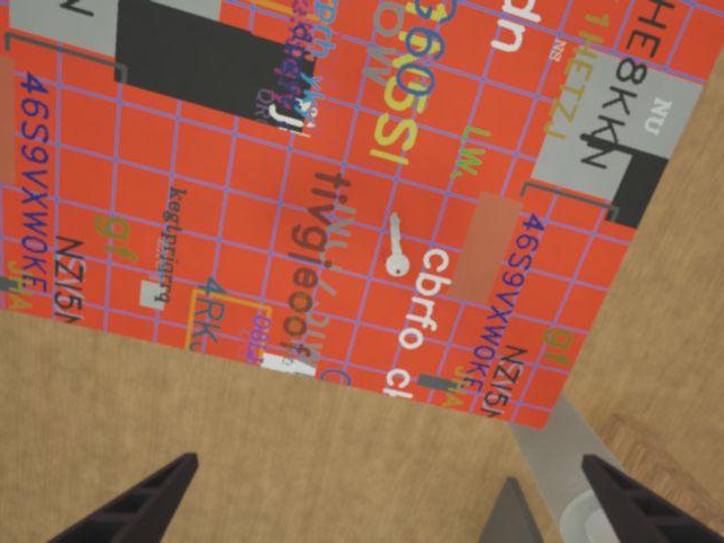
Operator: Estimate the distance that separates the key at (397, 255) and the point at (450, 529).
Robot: approx 64.0 inches
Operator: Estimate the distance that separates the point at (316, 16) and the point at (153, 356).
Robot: approx 52.3 inches
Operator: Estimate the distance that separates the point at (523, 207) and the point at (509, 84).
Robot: approx 3.5 inches
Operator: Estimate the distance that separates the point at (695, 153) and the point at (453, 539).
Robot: approx 64.3 inches
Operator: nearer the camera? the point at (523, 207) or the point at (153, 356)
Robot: The nearer one is the point at (523, 207).
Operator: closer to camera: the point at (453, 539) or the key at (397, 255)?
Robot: The key at (397, 255) is the nearer one.
